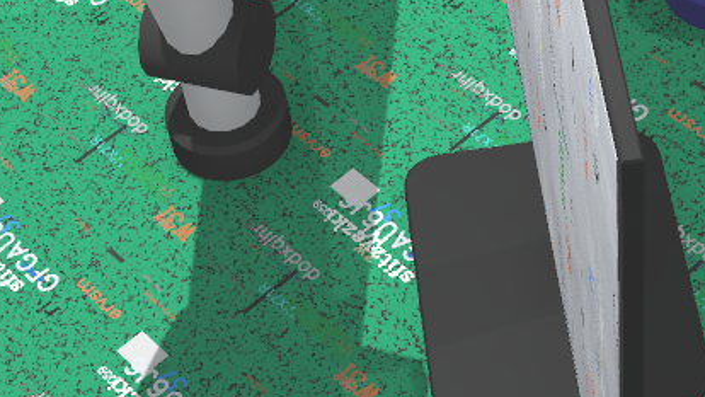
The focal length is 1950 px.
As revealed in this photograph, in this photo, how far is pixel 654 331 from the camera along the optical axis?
119.5 cm

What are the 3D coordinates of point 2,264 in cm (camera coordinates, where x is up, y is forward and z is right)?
(-4.4, 130.0, -23.4)

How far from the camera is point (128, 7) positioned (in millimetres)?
1437

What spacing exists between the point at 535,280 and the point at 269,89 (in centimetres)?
23.2

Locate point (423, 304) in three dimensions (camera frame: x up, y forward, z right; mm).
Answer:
(-67, 1228, 45)

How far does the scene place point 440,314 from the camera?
1.222 metres

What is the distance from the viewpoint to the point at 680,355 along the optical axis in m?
1.182

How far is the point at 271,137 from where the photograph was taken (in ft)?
4.278

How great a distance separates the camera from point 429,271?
1.243 m

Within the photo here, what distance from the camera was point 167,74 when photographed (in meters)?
1.261

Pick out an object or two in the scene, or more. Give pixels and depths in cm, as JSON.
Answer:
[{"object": "monitor", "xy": [591, 220], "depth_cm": 81.9}]

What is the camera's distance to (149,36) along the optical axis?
1248mm
